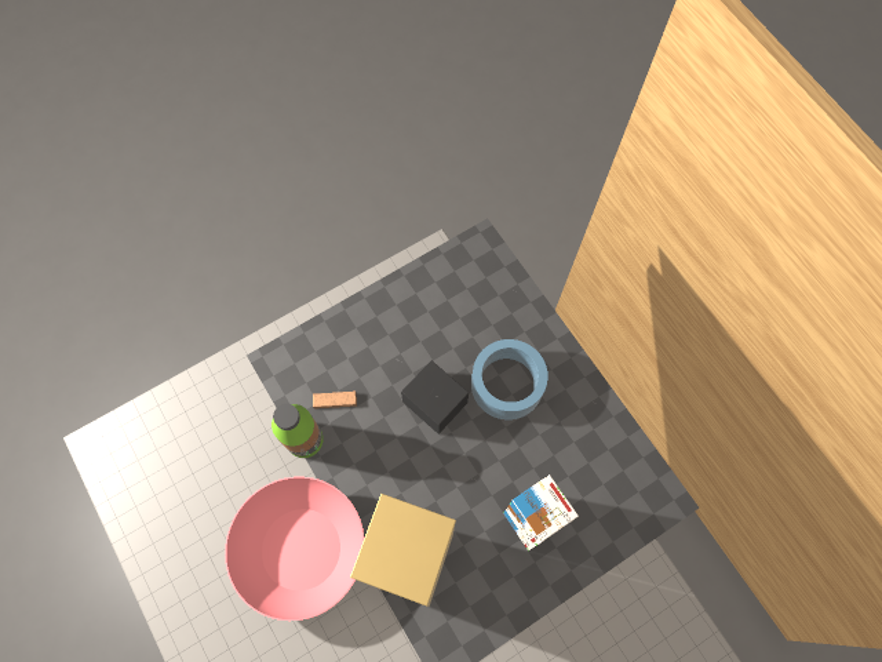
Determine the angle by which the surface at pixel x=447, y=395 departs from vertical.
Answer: 90°
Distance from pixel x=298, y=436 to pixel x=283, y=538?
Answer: 15 cm
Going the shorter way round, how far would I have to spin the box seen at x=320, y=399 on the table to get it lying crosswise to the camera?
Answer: 4°
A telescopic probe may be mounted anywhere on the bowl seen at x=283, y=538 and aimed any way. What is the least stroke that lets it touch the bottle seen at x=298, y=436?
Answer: 3 cm
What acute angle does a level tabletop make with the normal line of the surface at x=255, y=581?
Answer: 44°
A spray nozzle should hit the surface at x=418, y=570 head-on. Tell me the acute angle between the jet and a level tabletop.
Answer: 90°
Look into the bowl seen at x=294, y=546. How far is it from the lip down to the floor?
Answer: 4 cm
